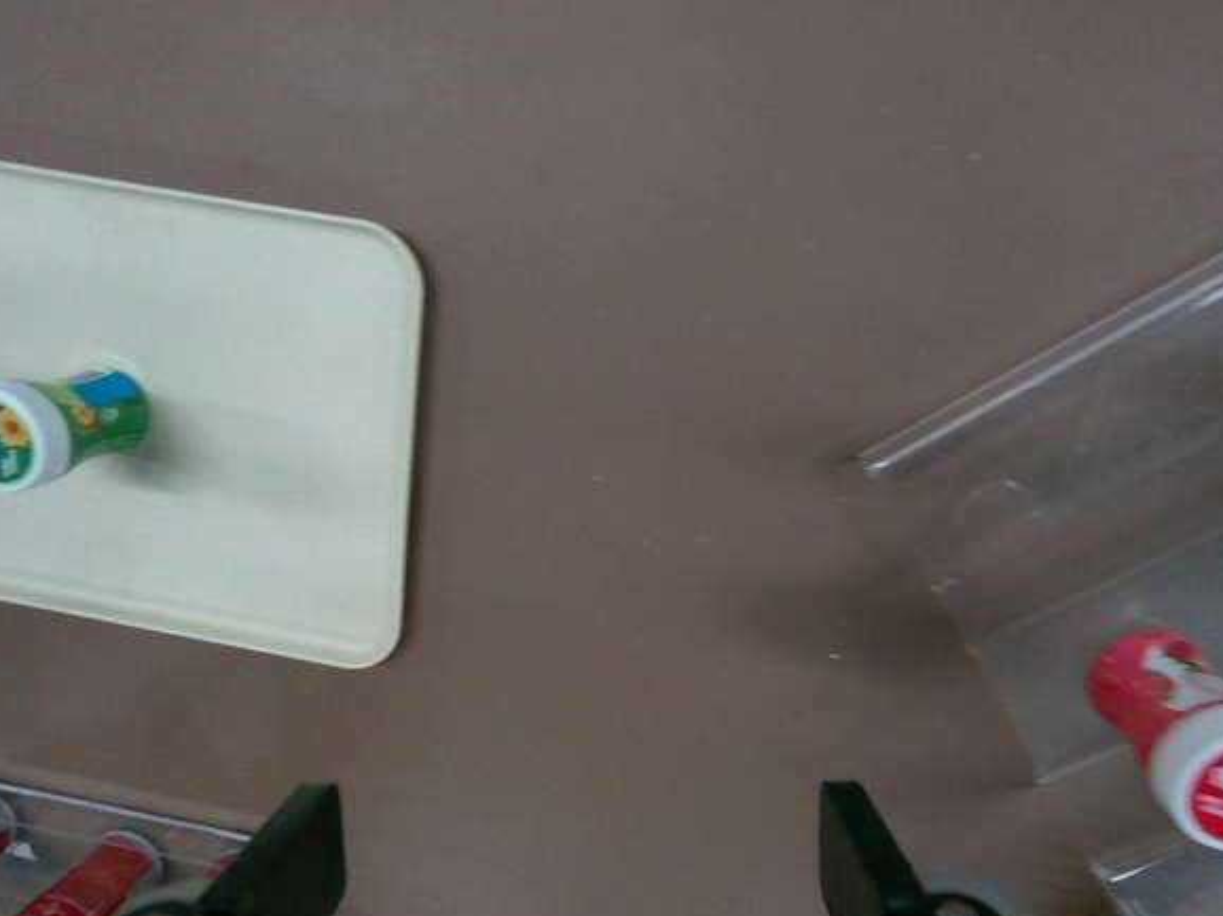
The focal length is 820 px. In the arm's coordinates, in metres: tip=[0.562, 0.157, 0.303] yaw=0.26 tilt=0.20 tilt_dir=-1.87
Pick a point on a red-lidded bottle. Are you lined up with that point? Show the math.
Red-lidded bottle: at (1198, 745)
Going straight down, the gripper lands at: (679, 439)
Gap right in the picture ≈ 0.200 m
Gap up in the picture ≈ -0.078 m
Picture right, in the arm's axes = (cos(yaw), sin(yaw)) = (cos(0.26), sin(0.26)) = (0.966, 0.257)
Picture up, in the arm's axes = (-sin(yaw), cos(yaw)) = (-0.257, 0.966)
Move = gap right × picture right + gap up × picture up = 0.200 × (0.966, 0.257) + (-0.078) × (-0.257, 0.966) = (0.213, -0.024) m
New position = tip + move = (0.562, 0.157) + (0.213, -0.024) = (0.775, 0.133) m
Length of the move = √(0.213² + (-0.024)²) = 0.214 m
Lined up (within 0.02 m)? 0.214 ≥ 0.02, so no
